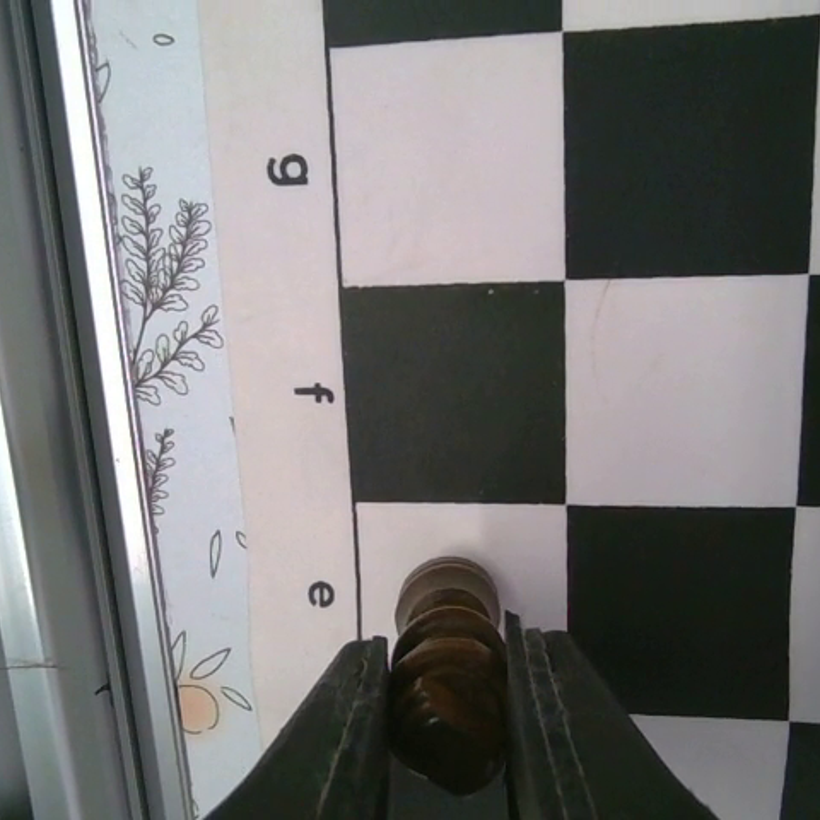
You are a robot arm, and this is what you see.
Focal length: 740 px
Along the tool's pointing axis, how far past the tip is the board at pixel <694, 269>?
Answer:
1.7 inches.
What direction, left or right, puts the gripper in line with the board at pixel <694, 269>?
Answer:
Right.
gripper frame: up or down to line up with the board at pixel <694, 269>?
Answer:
Up.
